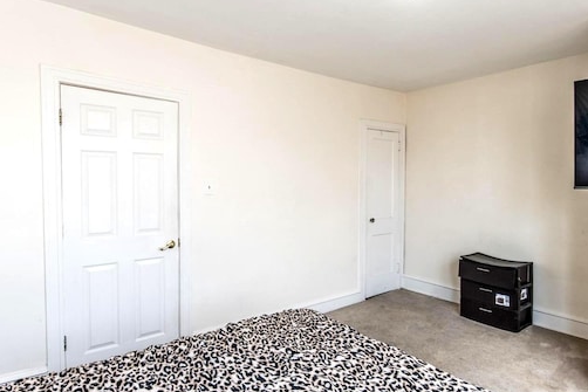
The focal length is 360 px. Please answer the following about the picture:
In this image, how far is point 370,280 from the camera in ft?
14.2

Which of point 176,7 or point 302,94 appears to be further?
point 302,94

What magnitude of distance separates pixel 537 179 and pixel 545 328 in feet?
4.63

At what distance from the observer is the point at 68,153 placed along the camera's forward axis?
249 cm

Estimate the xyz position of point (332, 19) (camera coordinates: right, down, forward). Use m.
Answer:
(0.27, -1.22, 2.46)

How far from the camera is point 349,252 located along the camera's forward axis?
161 inches

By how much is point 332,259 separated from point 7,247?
108 inches

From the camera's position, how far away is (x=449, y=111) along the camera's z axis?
4.09 m

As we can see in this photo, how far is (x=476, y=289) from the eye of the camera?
3530 millimetres

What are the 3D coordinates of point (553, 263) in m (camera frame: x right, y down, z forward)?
(2.45, 0.64, 3.31)

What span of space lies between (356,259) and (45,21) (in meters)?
3.45

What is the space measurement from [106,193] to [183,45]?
1287 mm

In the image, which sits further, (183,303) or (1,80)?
(183,303)

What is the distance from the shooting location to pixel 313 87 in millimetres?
3706

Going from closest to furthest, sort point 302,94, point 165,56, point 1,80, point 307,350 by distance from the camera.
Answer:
point 307,350 → point 1,80 → point 165,56 → point 302,94

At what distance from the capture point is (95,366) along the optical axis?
5.53ft

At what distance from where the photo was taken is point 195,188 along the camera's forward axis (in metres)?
3.00

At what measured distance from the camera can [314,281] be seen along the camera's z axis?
3831mm

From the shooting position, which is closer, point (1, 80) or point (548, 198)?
point (1, 80)

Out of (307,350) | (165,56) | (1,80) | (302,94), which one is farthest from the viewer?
(302,94)

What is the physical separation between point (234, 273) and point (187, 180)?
92 centimetres

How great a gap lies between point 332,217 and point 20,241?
2.63 m

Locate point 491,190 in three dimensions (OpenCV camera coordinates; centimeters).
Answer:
(211, -6, 376)
